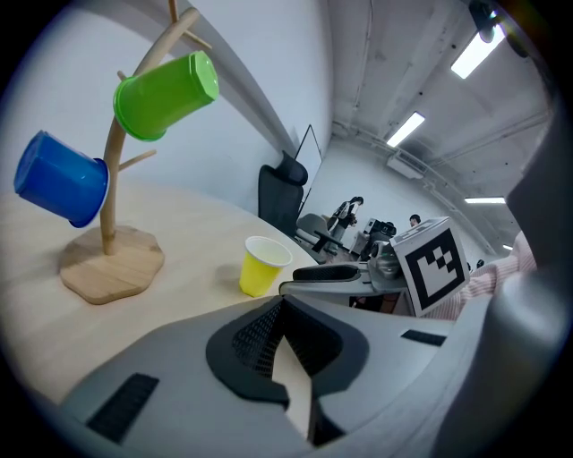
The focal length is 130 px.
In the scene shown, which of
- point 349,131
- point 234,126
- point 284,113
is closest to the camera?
point 234,126

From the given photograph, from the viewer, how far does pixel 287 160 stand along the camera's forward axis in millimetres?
835

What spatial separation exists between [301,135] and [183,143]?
58.65 inches

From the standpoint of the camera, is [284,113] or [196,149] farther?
[284,113]

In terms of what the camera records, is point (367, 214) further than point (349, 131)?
Yes

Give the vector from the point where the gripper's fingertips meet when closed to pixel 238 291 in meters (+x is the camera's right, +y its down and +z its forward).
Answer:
(-0.076, 0.046, 0.079)

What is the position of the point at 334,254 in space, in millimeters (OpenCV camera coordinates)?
(1298, 728, 3266)

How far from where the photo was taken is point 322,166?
3.660 metres

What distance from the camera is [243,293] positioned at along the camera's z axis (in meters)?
0.188

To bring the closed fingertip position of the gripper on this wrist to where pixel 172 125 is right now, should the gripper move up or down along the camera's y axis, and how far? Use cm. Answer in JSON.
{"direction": "up", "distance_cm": 55.6}

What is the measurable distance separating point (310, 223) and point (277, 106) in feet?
4.137

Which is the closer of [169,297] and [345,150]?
[169,297]

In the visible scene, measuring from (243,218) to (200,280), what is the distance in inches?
13.84

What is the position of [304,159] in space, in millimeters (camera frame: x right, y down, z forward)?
(281, -860, 1638)

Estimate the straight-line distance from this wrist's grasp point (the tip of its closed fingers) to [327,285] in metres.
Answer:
0.036

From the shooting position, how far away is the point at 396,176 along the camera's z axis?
3.191m

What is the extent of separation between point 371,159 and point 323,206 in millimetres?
2016

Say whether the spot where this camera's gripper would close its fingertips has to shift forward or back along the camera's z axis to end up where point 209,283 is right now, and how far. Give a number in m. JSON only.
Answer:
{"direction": "forward", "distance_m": 0.067}

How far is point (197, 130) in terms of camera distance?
0.607 m

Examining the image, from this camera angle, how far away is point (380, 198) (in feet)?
11.113

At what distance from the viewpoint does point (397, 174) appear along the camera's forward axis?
3171mm

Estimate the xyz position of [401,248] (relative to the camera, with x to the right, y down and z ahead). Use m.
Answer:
(0.094, 0.018, 0.086)

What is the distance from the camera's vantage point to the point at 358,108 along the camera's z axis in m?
2.066

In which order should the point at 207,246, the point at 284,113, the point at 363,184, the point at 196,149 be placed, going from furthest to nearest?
the point at 363,184 > the point at 284,113 > the point at 196,149 > the point at 207,246

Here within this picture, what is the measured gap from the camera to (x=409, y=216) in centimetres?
320.2

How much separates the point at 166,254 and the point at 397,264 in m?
0.308

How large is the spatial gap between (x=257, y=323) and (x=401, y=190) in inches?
190.51
